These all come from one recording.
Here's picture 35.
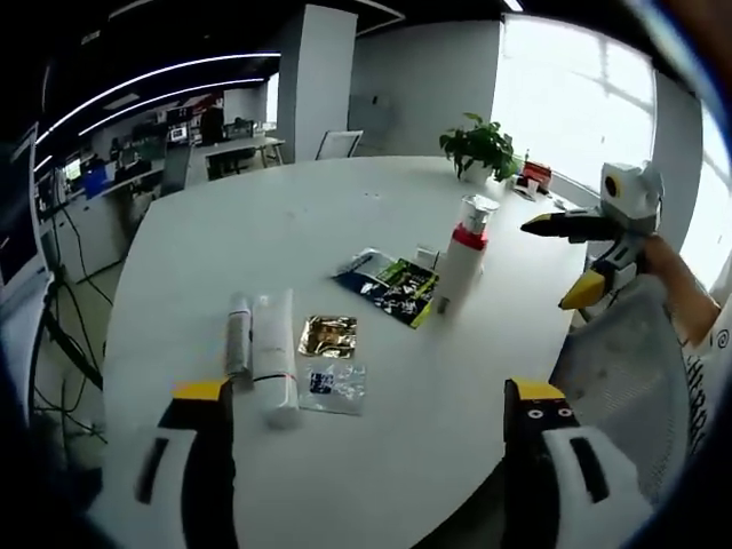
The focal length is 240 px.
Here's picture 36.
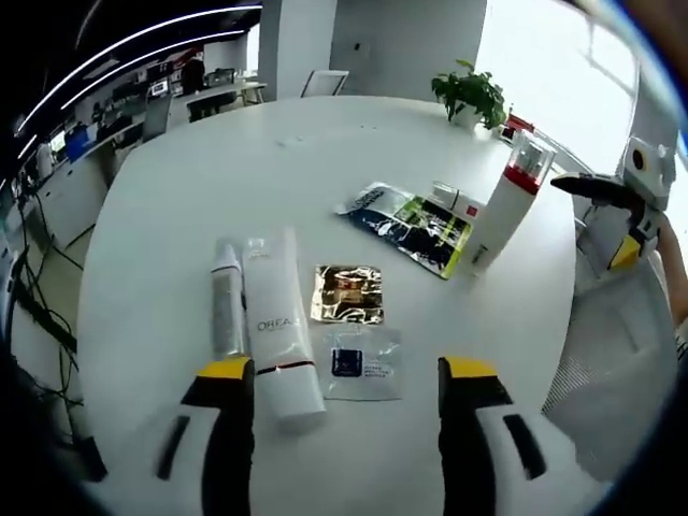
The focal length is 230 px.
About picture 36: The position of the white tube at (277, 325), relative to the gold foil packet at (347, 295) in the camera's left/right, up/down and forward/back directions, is 0.049 m left, 0.013 m down and 0.055 m back.
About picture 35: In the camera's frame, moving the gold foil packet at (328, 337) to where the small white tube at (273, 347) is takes 0.050 m left, 0.001 m down and 0.054 m back.
